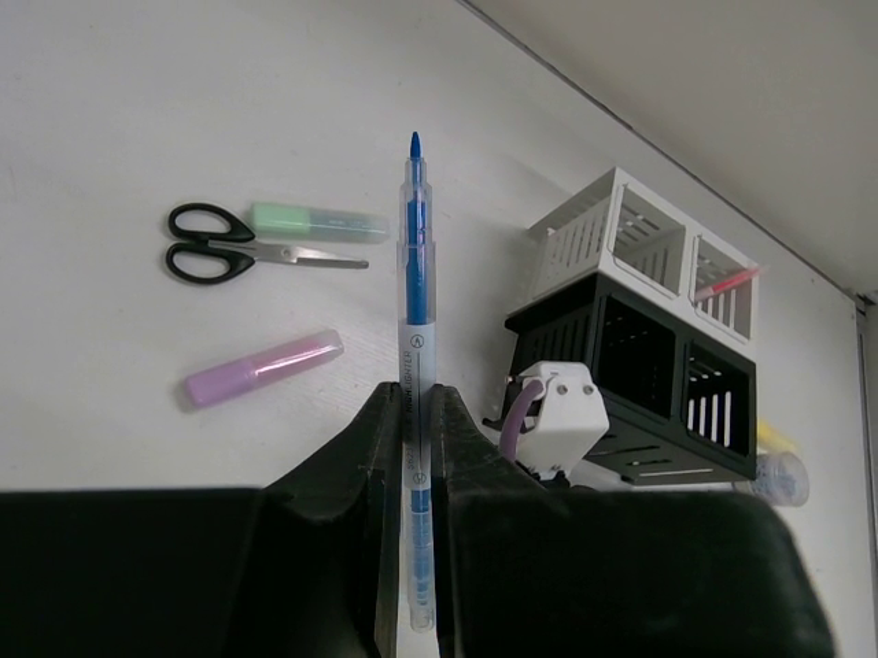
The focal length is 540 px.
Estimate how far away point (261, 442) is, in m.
0.39
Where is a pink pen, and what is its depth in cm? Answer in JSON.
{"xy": [725, 284], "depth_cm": 50.6}
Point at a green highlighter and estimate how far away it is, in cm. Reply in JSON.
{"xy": [320, 221], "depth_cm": 44.2}
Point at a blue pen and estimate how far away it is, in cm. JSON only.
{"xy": [416, 274], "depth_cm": 13.2}
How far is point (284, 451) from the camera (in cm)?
39.4
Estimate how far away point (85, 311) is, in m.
0.36
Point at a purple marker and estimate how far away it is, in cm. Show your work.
Position in the image: (262, 368)
Edge pixels: (185, 396), (340, 341)
Span in the image = sqrt((340 - 185)^2 + (396 - 341)^2) = 164 px
Actual span: about 12.0 cm
Depth = focal length * actual span / span in the image = 540 * 12.0 / 164 = 39.5 cm
